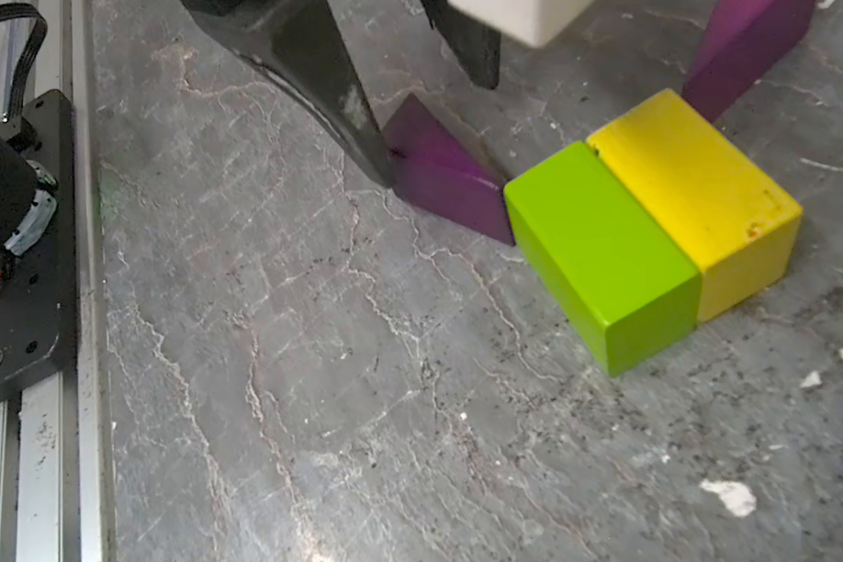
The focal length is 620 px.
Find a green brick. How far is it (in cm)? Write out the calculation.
Position in the image: (623, 282)
Endpoints: (542, 162), (668, 345)
Span in pixels = √((668 - 542)² + (345 - 162)²) = 222 px
Actual span ≈ 6.5 cm
Distance from the camera = focal length × actual span / span in pixels = 620 × 6.5 / 222 = 18.2 cm
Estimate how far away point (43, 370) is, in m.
0.271
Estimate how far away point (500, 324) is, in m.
0.210
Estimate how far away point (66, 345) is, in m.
0.273
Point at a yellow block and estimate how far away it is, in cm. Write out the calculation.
Position in the image: (696, 183)
Endpoints: (646, 101), (764, 287)
Span in pixels = √((764 - 646)² + (287 - 101)²) = 220 px
Actual span ≈ 6.4 cm
Distance from the camera = focal length × actual span / span in pixels = 620 × 6.4 / 220 = 18.0 cm
